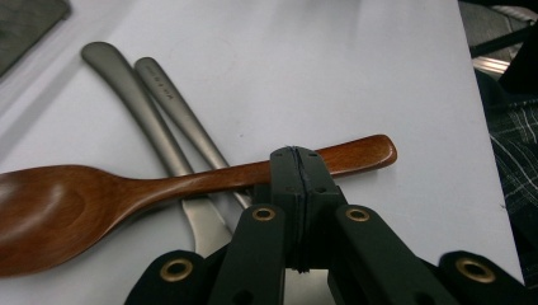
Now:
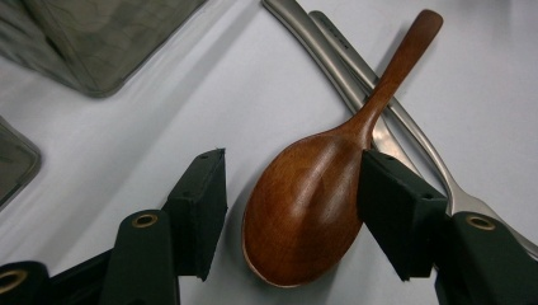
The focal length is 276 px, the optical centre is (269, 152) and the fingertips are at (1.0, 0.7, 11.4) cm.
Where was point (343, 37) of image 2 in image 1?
[171, 85]
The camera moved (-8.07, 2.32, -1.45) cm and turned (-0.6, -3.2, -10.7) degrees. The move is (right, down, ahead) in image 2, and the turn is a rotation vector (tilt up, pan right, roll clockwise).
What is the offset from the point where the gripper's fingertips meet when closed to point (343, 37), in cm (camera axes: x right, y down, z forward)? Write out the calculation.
Same point in image 1: (171, 85)
Lens distortion: small
Without the rotation = (171, 85) rotated by (0.6, 3.2, 10.7) degrees = (202, 68)
Shift in x = 202 - 343 = -141 px
Pixels from centre = 202 - 269 = -67 px
Depth = (focal length · move right - pixels from centre · move ahead) / shift = (276 · (-8.07) - (-67) · (-1.45)) / (-141) = (-2227.32 - 97.15) / (-141) = -2324.47 / (-141) = 16.5 cm
Right of the camera = (x - centre x) · depth / focal length = (343 - 269) · 16.5 / 276 = 4.4 cm
Down from the camera = (y - centre y) · depth / focal length = (37 - 152) · 16.5 / 276 = -6.9 cm
From the fingertips = (right, down, depth) - fingertips = (4.4, -6.9, 16.5) - (1.0, 0.7, 11.4) = (3.4, -7.6, 5.1) cm
Between the fingers? no
